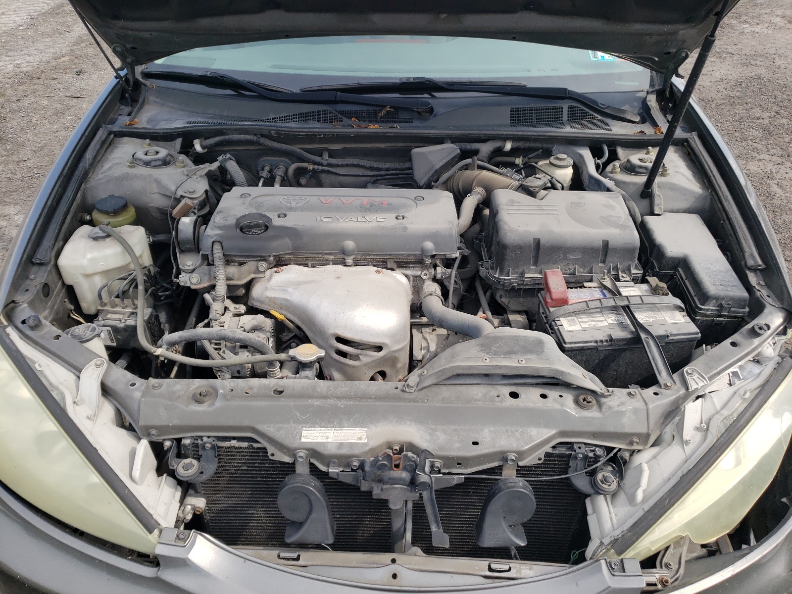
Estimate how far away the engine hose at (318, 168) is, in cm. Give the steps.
Edge pixels: (286, 173), (409, 173)
True span: about 30.0 cm
Span in the image = 409 - 286 = 123 px
Focal length: about 590 px
Depth = focal length * true span / span in the image = 590 * 30.0 / 123 = 143.9 cm
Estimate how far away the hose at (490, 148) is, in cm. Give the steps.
Edge pixels: (459, 149), (535, 142)
True span: about 19.6 cm
Span in the image = sqrt((535 - 459)^2 + (149 - 142)^2) = 76 px
Depth = focal length * true span / span in the image = 590 * 19.6 / 76 = 152.2 cm
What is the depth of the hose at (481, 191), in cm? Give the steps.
Edge pixels: (458, 232), (519, 183)
True span: about 17.2 cm
Span in the image = sqrt((519 - 458)^2 + (232 - 183)^2) = 78 px
Depth = focal length * true span / span in the image = 590 * 17.2 / 78 = 130.1 cm
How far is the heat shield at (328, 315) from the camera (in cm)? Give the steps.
Edge pixels: (247, 302), (410, 302)
True span: about 32.7 cm
Span in the image = 410 - 247 = 163 px
Depth = focal length * true span / span in the image = 590 * 32.7 / 163 = 118.4 cm
